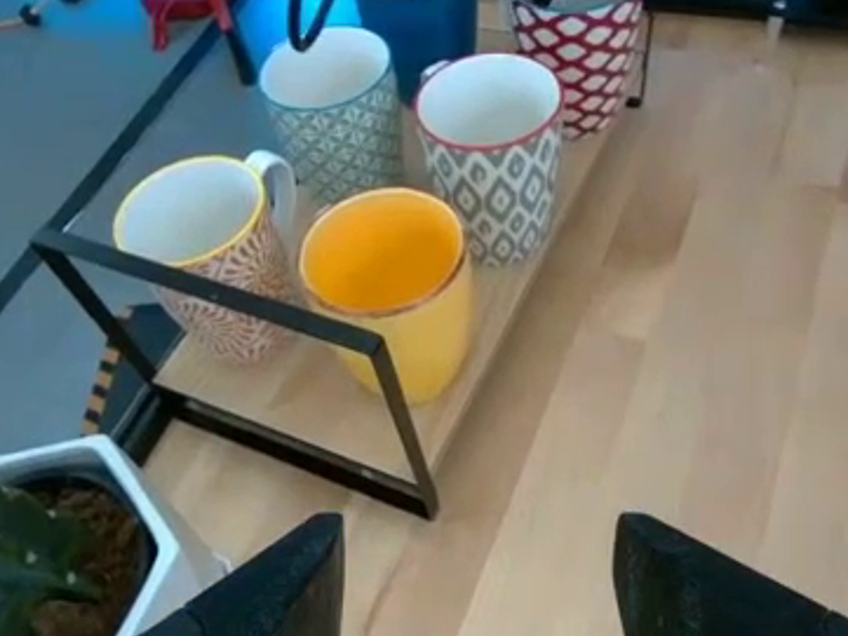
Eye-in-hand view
Compute the left/right, up/down and forward/back components of the move to the blue-rimmed mug at (x=330, y=92), in the hand frame. Roughly is fine. Reply in plain English.
Reaching the blue-rimmed mug at (x=330, y=92) means the fingers travel 0.06 m left, 0.08 m up and 0.42 m forward.
